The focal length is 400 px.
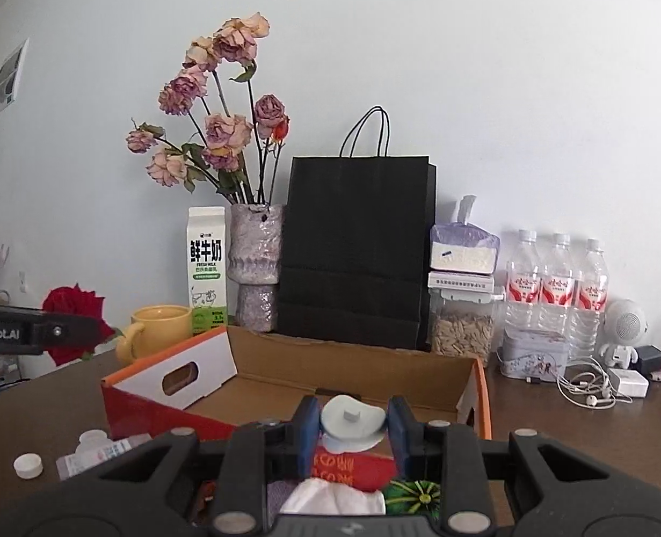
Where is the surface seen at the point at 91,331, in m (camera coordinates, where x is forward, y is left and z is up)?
(0.179, 0.125, -0.029)

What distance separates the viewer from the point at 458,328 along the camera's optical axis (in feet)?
1.925

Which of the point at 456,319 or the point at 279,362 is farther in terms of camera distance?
the point at 456,319

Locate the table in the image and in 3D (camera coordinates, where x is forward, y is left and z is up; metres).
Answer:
[622,450], at (0.316, -0.318, -0.191)

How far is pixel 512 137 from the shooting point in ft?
2.089

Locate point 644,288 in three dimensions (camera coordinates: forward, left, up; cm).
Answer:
(56.0, -56.5, -1.9)

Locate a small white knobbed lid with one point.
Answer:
(353, 421)

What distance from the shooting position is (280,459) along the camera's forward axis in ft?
0.300

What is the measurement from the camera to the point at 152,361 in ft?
1.227

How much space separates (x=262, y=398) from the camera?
45.9 cm

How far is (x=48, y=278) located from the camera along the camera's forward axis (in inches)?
48.43

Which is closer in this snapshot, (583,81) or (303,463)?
(303,463)

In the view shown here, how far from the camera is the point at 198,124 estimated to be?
885 mm

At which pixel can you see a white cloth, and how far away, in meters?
(334, 499), 0.222 meters

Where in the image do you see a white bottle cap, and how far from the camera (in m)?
[28,465], 0.246 m

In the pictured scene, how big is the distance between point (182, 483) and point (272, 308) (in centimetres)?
68.4

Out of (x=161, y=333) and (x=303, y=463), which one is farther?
(x=161, y=333)

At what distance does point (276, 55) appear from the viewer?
2.613ft

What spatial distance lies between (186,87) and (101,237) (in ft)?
2.266

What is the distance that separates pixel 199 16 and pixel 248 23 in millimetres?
556

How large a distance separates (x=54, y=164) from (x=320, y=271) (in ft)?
3.853
